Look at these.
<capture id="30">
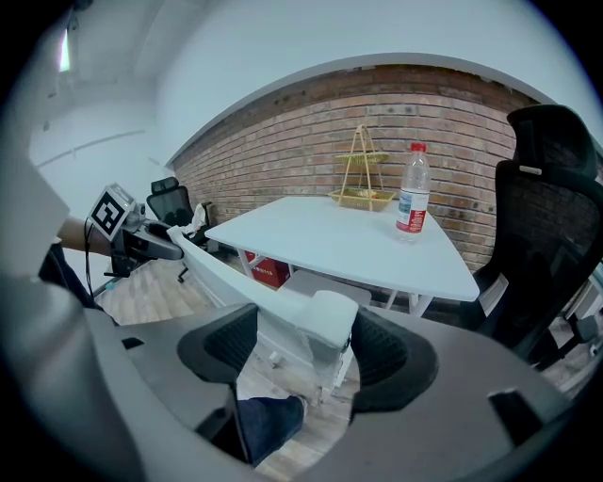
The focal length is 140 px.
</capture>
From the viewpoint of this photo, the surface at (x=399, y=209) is 293 millimetres away.
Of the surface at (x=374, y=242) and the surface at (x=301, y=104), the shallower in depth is the surface at (x=374, y=242).
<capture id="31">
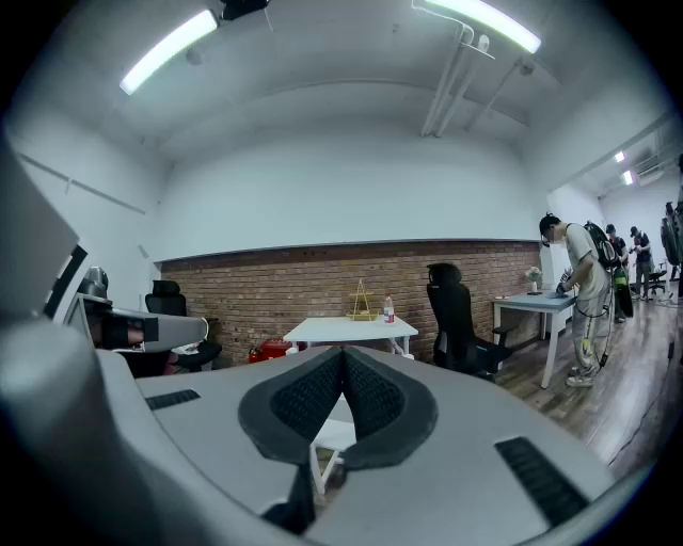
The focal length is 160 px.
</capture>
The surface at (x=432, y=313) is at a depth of 1438 millimetres.
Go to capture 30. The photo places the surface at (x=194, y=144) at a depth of 1257 millimetres.
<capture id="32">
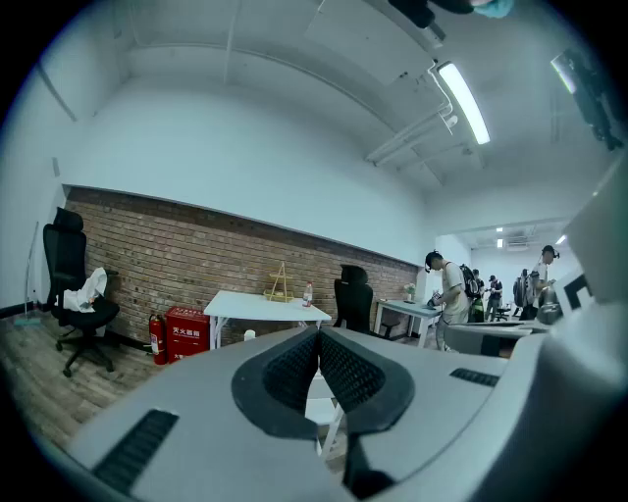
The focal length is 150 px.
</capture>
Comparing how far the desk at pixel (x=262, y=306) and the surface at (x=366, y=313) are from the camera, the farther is the surface at (x=366, y=313).
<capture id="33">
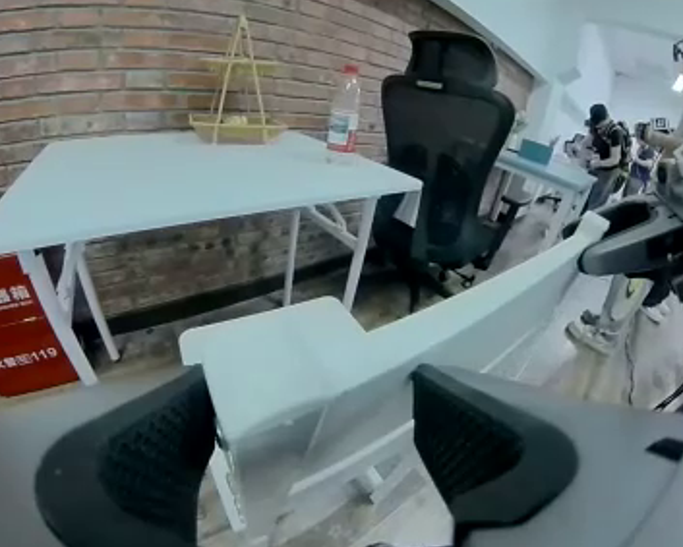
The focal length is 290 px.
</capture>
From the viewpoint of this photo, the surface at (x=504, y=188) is 2567 millimetres away.
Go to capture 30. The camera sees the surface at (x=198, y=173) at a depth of 1437 millimetres.
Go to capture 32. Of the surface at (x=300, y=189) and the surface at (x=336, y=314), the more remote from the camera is the surface at (x=336, y=314).
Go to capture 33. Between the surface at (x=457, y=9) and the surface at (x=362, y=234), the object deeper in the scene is the surface at (x=457, y=9).
